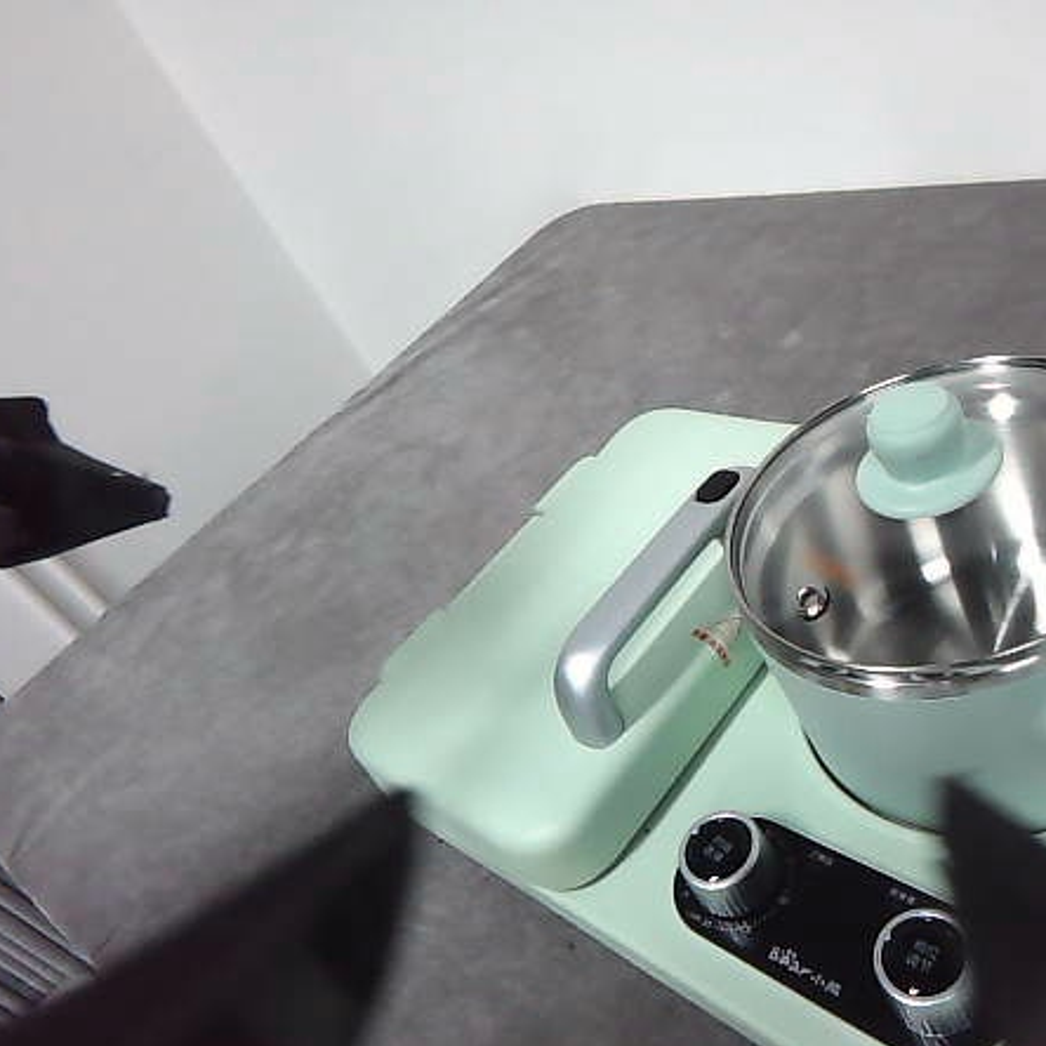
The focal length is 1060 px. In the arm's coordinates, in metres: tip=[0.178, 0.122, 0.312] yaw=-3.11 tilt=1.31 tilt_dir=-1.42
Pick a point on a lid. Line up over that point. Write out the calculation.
Lid: pixel (974, 517)
Going straight down, the gripper lands: below the picture
Gap right in the picture ≈ 0.049 m
Gap up in the picture ≈ 0.205 m
Picture right, in the arm's axes = (cos(yaw), sin(yaw)) = (cos(-3.11), sin(-3.11)) = (-1.000, -0.032)
Picture up, in the arm's axes = (-sin(yaw), cos(yaw)) = (0.032, -1.000)
Move = gap right · picture right + gap up · picture up = 0.049 · (-1.000, -0.032) + 0.205 · (0.032, -1.000) = (-0.042, -0.207) m
Goal = tip + move = (0.178, 0.122) + (-0.042, -0.207) = (0.136, -0.085) m
Length of the move = √((-0.042)² + (-0.207)²) = 0.211 m
Lined up before the move (within 0.02 m)? 0.211 ≥ 0.02, so no
